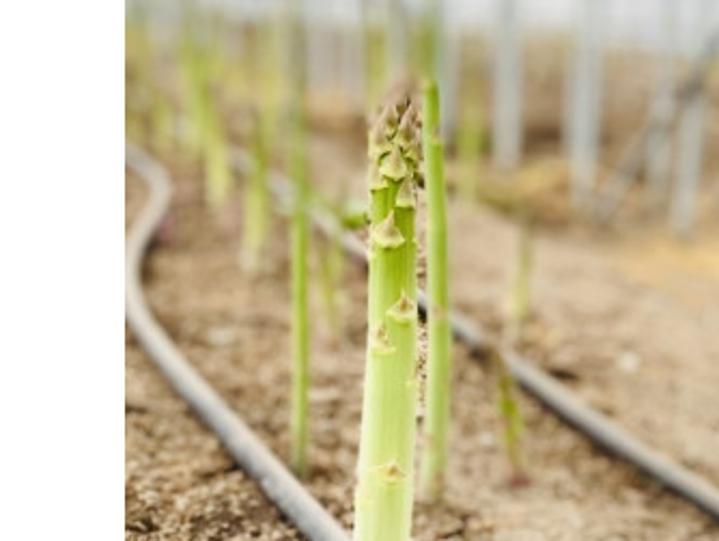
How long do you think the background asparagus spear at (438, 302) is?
22 cm.
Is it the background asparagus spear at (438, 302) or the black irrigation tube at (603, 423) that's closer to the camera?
The background asparagus spear.
